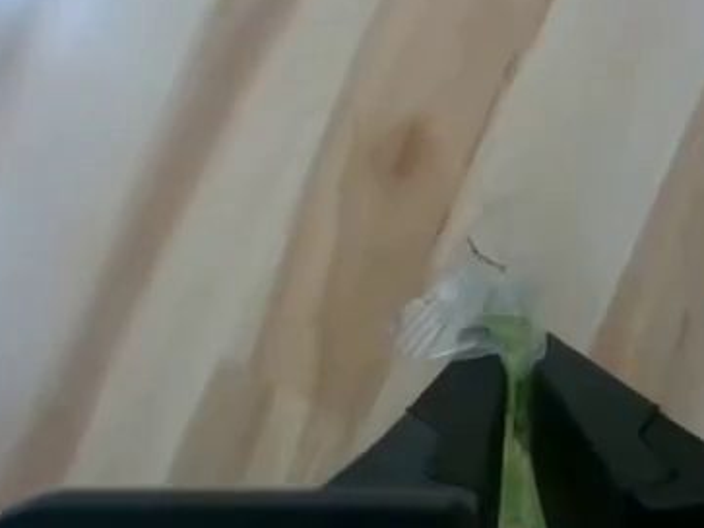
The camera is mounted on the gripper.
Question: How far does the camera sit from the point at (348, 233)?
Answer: Around 165 mm.

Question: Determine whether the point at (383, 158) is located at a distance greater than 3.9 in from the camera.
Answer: Yes.

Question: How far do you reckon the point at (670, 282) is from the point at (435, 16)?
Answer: Around 90 mm.

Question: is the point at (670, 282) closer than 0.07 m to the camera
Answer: No.

